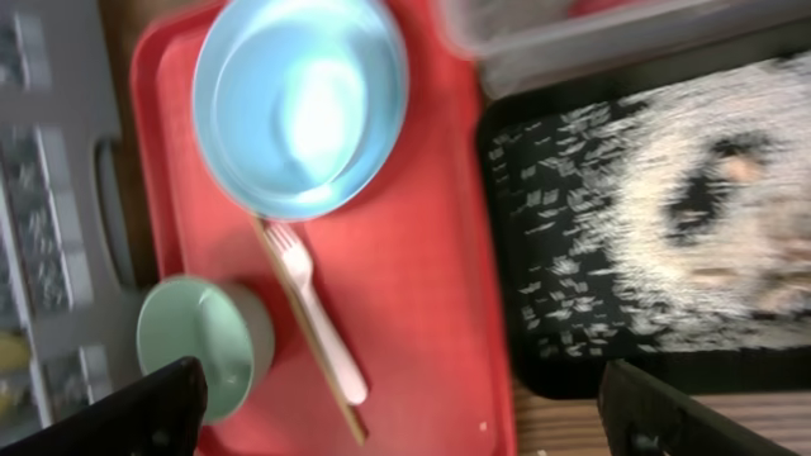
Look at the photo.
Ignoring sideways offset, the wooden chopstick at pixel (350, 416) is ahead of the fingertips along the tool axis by 169 mm.
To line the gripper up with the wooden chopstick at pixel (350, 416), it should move 43 mm left and 208 mm down.
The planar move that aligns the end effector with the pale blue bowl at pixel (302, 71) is 79 mm left and 49 mm up.
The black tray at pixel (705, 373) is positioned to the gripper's right.
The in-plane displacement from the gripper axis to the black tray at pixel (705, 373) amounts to 181 mm right and 109 mm down.
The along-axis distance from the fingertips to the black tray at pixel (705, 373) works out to 114 mm.
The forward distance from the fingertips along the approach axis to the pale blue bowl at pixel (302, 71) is 270 mm.
